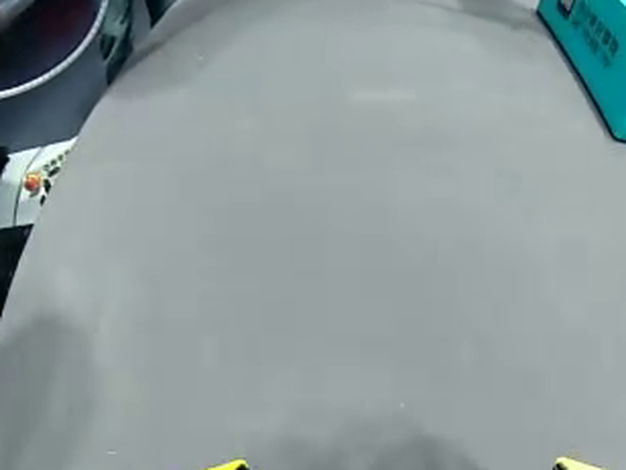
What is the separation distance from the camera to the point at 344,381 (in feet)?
0.886

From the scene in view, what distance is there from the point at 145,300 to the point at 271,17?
18.09 inches

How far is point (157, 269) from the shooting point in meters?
0.334

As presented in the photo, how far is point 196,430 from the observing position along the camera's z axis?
257 mm

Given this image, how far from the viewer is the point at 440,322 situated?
289 millimetres

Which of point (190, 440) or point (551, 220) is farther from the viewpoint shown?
point (551, 220)

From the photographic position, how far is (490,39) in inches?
21.13

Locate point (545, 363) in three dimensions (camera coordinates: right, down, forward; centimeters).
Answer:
(16.4, 8.8, 26.4)

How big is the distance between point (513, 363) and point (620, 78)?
37.4cm

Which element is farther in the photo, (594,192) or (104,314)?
(594,192)

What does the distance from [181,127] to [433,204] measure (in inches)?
10.68

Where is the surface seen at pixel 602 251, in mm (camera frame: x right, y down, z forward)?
(251, 5, 317)

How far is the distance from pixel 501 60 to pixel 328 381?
0.466 metres

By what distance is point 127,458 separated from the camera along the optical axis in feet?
0.810

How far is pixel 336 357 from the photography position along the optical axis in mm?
280

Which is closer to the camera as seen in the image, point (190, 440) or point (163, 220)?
point (190, 440)

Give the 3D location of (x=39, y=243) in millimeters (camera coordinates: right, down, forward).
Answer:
(-272, -6, 365)

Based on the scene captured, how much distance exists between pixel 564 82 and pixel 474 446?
47.5 centimetres

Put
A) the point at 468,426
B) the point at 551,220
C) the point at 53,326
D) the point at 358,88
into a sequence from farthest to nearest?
the point at 358,88
the point at 551,220
the point at 53,326
the point at 468,426

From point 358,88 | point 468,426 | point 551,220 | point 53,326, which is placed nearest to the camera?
point 468,426

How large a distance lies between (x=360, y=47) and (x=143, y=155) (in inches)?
11.42

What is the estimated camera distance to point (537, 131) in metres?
0.412

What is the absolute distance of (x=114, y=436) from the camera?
257 mm
